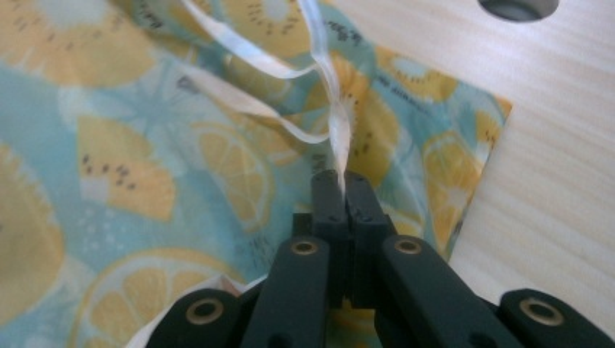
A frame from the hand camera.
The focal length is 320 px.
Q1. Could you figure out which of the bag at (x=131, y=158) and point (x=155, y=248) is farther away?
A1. the bag at (x=131, y=158)

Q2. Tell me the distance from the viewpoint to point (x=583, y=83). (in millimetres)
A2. 177 millimetres

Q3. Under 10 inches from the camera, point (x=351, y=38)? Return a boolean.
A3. true

